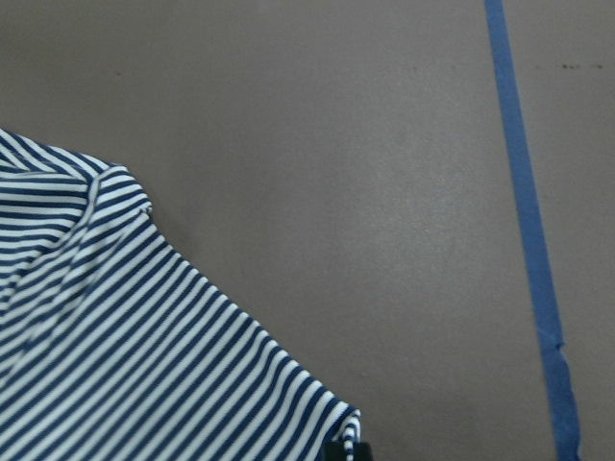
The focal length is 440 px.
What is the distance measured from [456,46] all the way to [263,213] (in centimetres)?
14.8

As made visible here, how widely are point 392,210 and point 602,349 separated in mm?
102

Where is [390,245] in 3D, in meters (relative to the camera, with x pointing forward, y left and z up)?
(0.204, -0.038, -0.008)

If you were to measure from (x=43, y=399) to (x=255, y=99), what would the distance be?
173 mm

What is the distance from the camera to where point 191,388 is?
6.99 inches

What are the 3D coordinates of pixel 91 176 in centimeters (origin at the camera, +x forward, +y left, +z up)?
(21.9, 10.7, 2.6)

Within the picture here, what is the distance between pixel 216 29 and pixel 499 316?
22.5cm

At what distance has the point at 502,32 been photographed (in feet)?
0.833

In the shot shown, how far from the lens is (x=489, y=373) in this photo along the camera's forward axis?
17.8 centimetres

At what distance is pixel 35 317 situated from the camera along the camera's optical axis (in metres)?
0.189

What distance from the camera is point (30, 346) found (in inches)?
7.24

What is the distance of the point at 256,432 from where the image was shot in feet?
0.552

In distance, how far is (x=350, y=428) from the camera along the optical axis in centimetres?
16.0

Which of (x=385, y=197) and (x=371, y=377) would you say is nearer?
(x=371, y=377)

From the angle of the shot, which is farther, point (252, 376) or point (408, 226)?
point (408, 226)

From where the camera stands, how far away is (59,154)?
0.756 feet

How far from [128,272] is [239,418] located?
0.082 meters

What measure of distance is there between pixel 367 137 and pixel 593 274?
0.120 meters

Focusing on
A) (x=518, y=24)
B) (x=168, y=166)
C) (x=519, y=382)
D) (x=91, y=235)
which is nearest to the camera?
(x=519, y=382)

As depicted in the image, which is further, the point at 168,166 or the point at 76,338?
the point at 168,166

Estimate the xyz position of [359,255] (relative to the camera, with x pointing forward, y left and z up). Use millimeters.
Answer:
(202, -23, -12)

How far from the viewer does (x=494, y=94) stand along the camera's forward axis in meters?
0.236

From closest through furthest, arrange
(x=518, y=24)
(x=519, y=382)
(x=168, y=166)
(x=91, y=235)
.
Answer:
(x=519, y=382) < (x=91, y=235) < (x=168, y=166) < (x=518, y=24)
